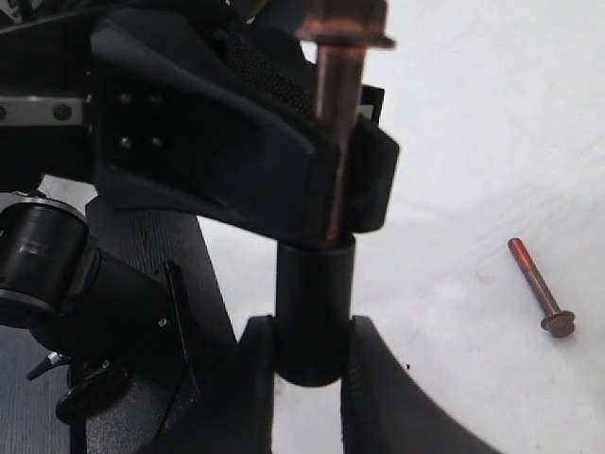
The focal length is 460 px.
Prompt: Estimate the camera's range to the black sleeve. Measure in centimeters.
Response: 9.9

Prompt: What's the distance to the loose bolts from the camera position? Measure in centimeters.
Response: 30.5

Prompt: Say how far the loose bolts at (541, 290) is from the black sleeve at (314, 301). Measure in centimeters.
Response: 25.7

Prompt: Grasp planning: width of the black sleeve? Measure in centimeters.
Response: 1.7

